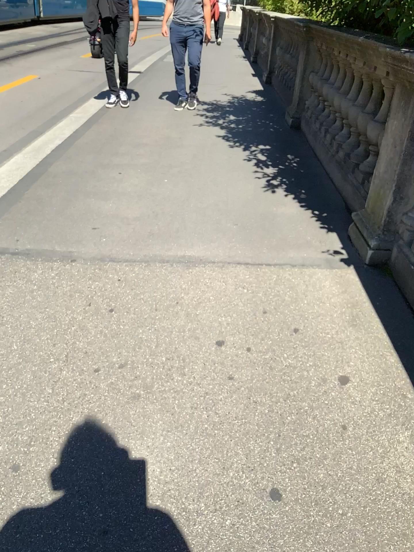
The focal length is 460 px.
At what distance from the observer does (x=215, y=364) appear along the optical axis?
72.2 inches

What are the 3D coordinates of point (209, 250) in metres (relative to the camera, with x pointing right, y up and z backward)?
(0.01, 0.14, -2.65)

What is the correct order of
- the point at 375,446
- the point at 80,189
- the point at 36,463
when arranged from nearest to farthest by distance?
the point at 36,463, the point at 375,446, the point at 80,189

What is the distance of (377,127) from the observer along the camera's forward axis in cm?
308

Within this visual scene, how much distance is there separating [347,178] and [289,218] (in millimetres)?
623

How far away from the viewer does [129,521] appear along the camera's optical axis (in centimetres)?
127

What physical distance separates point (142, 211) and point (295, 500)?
2196mm

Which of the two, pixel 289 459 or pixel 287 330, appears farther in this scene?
pixel 287 330

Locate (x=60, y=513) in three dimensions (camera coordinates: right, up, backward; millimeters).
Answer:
(-412, -666, -1284)

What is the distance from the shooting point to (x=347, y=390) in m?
1.73

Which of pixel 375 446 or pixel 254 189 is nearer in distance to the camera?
pixel 375 446

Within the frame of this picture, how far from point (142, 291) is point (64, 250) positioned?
606 mm

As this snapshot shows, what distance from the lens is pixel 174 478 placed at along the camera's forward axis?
4.54ft

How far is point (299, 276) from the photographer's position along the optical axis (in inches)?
96.7

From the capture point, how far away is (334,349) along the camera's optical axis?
6.36 feet

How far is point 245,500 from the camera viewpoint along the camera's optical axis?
1.33m

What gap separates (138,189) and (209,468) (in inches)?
96.9

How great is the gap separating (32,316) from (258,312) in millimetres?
1024

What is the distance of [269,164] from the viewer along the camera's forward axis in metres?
4.11

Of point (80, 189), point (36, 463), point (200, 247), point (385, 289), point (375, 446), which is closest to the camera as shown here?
point (36, 463)

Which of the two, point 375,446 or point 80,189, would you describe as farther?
point 80,189

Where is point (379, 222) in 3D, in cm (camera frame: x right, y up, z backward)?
(94, 29, -253)

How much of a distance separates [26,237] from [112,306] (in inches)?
36.4
